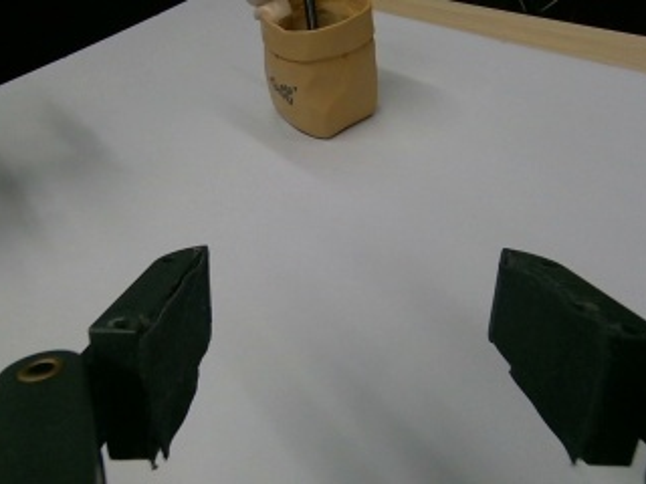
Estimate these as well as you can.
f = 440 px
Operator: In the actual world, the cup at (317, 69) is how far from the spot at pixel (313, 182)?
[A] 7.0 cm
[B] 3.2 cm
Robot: [A]
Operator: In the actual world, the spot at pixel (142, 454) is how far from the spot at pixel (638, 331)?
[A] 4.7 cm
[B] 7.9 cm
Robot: [B]
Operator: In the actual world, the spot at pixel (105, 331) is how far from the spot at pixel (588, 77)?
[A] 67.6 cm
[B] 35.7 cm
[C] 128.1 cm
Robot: [B]
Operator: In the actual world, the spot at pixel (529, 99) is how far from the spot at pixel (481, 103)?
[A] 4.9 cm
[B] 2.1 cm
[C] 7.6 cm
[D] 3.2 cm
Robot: [D]
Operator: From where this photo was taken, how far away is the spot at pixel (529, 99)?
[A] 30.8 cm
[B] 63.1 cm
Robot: [A]
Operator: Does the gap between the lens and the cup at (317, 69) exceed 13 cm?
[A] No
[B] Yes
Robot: [B]
